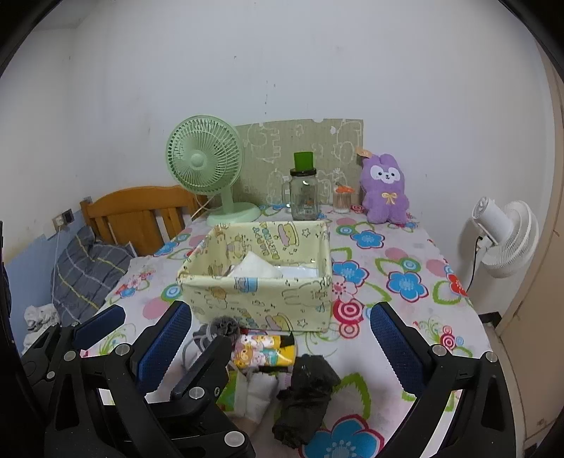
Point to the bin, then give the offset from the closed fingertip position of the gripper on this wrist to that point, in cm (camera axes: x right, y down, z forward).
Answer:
[257, 296], offset (-2.7, 2.8, 11.7)

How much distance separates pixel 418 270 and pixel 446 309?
107 millimetres

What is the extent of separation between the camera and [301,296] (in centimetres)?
23.7

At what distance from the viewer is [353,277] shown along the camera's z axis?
36.5 cm

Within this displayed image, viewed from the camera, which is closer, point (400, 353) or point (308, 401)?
point (400, 353)

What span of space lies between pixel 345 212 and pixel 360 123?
281mm

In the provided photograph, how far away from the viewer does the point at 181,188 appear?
0.734 metres

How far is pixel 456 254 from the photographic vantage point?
0.675 m

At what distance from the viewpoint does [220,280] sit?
24.0 centimetres

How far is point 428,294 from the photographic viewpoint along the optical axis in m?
0.297

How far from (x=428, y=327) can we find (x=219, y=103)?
0.795 metres

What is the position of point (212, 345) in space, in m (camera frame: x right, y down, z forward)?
(-0.036, 0.055, 0.102)

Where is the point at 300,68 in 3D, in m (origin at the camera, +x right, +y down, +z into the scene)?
(0.060, -0.522, 0.499)

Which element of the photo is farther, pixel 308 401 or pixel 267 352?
pixel 267 352

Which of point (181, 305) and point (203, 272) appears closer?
point (181, 305)

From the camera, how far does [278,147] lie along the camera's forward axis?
64.2 centimetres

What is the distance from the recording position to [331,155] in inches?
24.58

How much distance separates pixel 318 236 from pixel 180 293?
27.2cm
